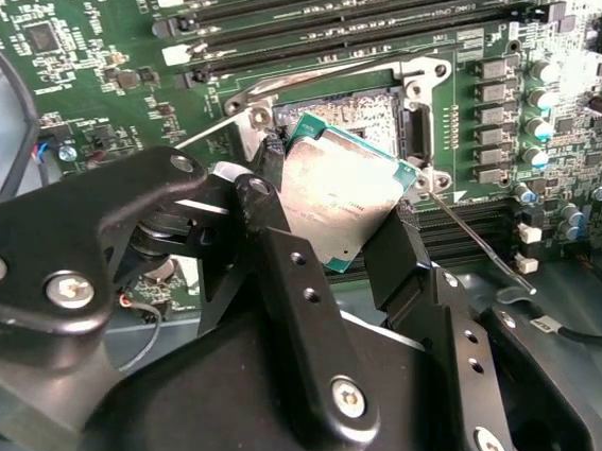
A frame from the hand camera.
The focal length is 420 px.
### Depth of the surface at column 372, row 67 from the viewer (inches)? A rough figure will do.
7

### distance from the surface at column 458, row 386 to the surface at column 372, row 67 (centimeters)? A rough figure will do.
14

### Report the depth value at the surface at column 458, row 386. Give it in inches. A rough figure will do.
3

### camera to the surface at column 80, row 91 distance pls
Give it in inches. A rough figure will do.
8

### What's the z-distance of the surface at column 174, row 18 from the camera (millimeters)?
160

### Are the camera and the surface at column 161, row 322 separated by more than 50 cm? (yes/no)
No

